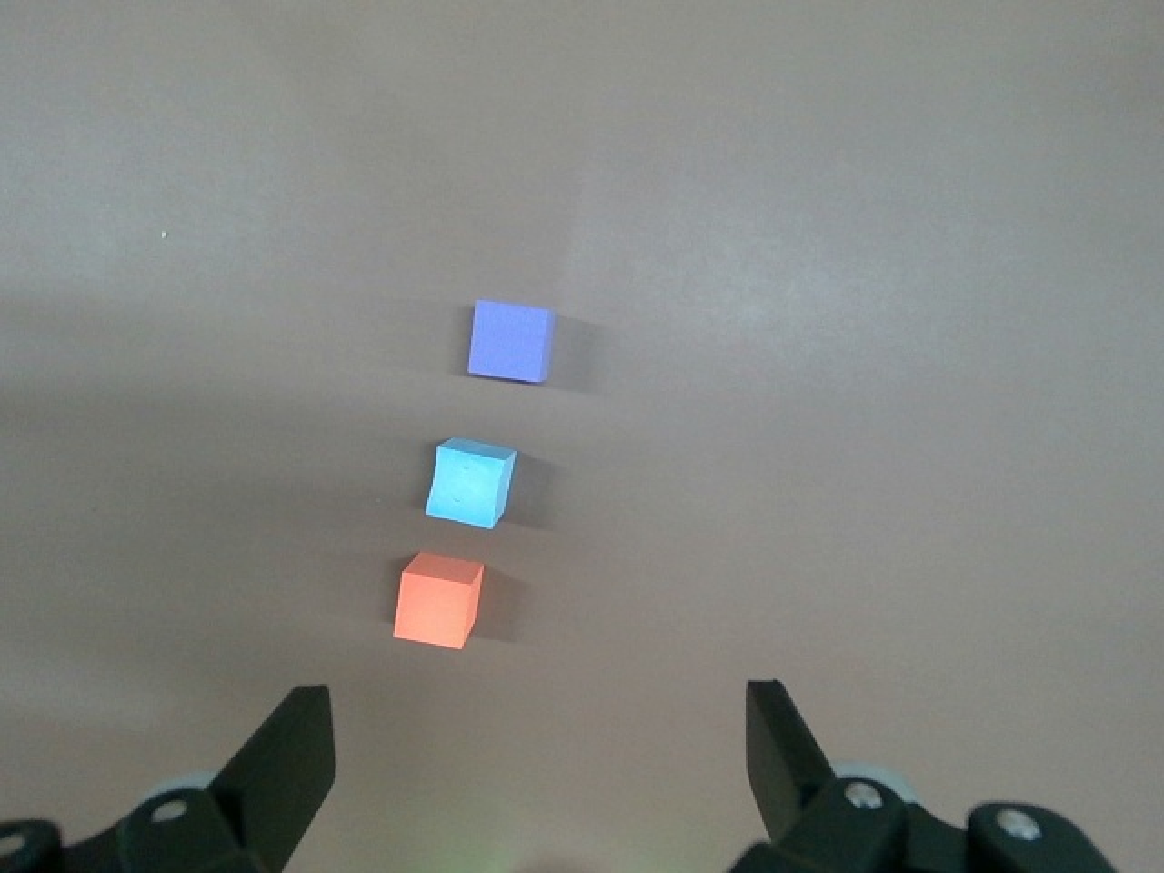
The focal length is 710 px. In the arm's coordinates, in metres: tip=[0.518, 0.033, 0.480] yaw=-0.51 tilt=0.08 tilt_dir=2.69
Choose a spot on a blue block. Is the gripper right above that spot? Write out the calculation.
Blue block: pixel (475, 471)
Going straight down, the gripper lands at: (611, 441)
Offset right in the picture ≈ -0.112 m
Offset up in the picture ≈ -0.019 m
Picture right, in the arm's axes = (cos(yaw), sin(yaw)) = (cos(-0.51), sin(-0.51)) = (0.873, -0.488)
Picture up, in the arm's axes = (-sin(yaw), cos(yaw)) = (0.488, 0.873)
Move = offset right × picture right + offset up × picture up = -0.112 × (0.873, -0.488) + (-0.019) × (0.488, 0.873) = (-0.107, 0.038) m
Goal = tip + move = (0.518, 0.033) + (-0.107, 0.038) = (0.411, 0.071) m
Length of the move = √((-0.107)² + 0.038²) = 0.114 m
Lined up (within 0.02 m)? 0.114 ≥ 0.02, so no
